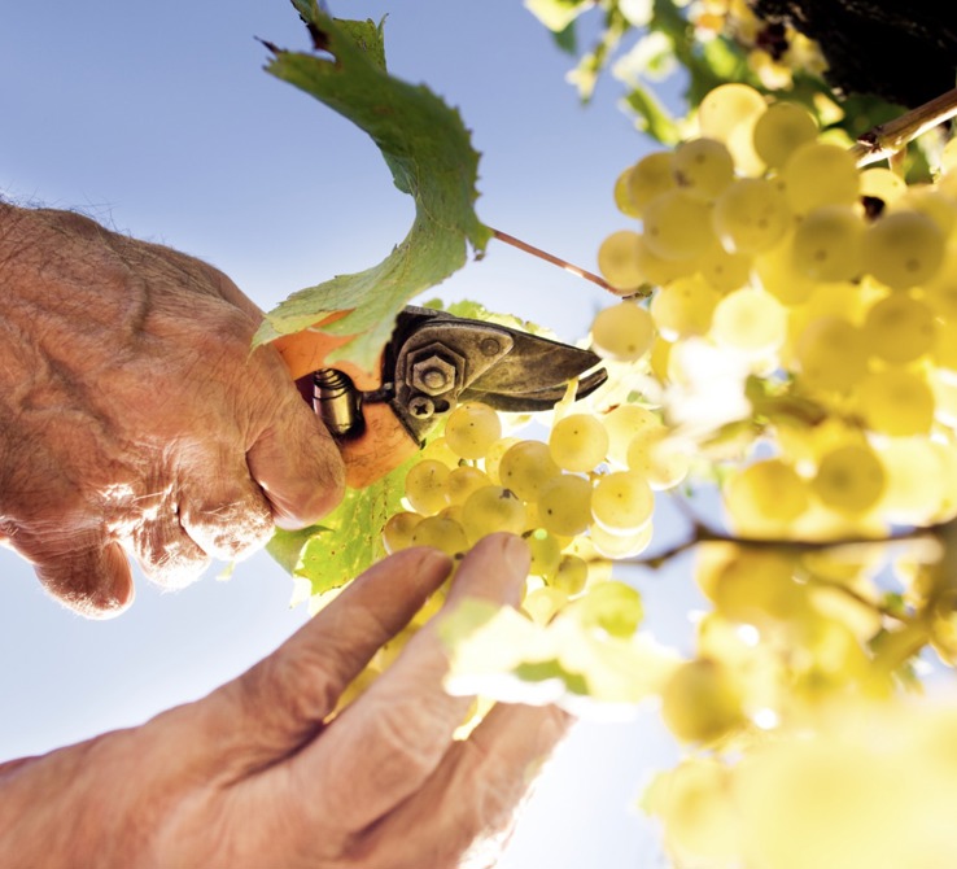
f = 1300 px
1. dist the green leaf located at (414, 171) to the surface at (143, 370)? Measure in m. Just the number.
0.159
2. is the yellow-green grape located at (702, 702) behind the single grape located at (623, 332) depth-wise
No
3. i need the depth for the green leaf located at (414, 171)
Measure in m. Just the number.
0.361
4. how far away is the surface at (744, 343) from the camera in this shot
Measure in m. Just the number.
0.261
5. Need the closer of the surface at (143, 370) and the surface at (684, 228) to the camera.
surface at (684, 228)
